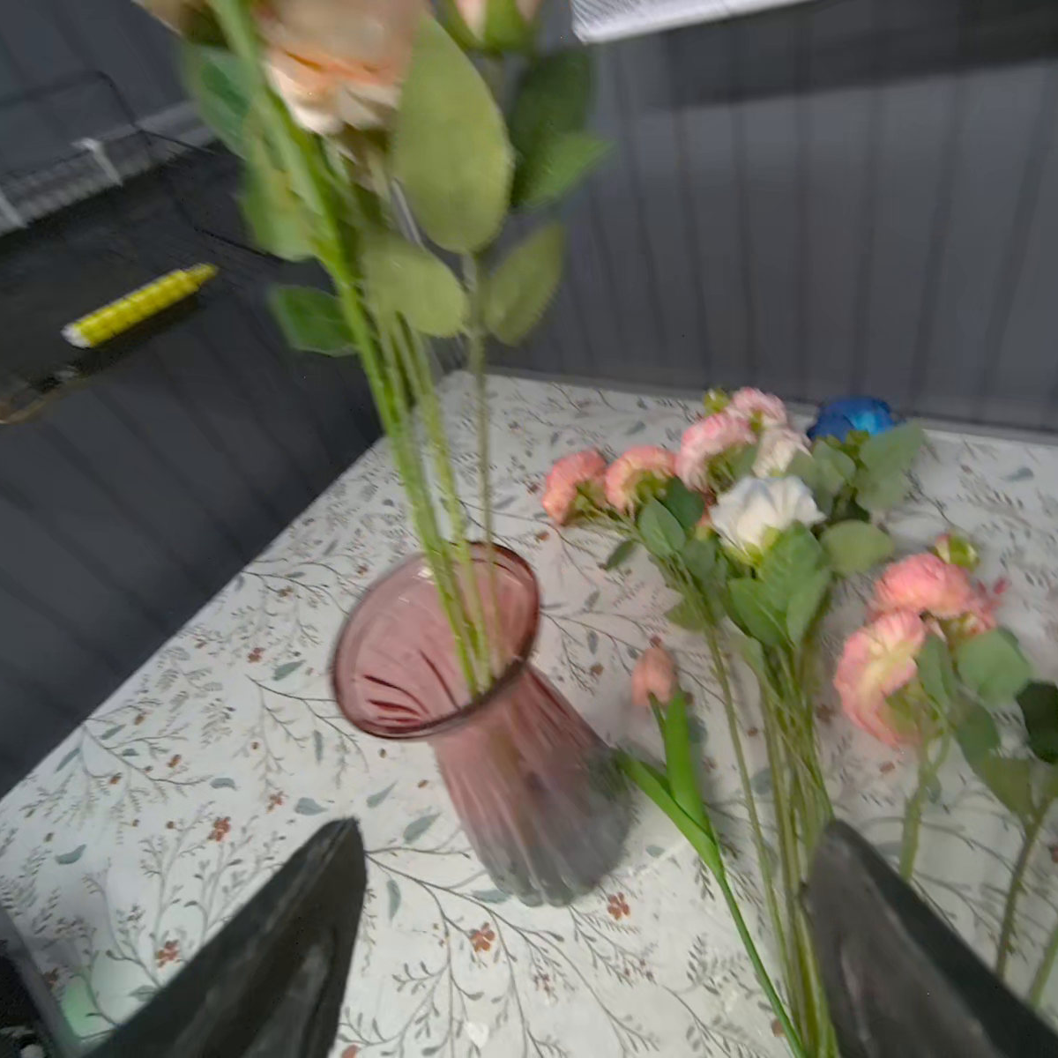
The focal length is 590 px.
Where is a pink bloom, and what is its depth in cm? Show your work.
Position in the image: (578, 468)
Opposite edges: (546, 510), (592, 450)
Size in the image = √((592 - 546)² + (510 - 450)²) = 76 px
Real size ≈ 7.1 cm
Distance from the camera = focal length · real size / size in the image = 590 · 7.1 / 76 = 55.1 cm
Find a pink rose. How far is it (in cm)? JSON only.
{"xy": [878, 659], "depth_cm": 37.6}
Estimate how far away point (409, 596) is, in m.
0.296
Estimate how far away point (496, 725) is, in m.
0.269
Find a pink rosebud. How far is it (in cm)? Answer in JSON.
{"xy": [920, 585], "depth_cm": 39.5}
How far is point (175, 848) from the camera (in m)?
0.468
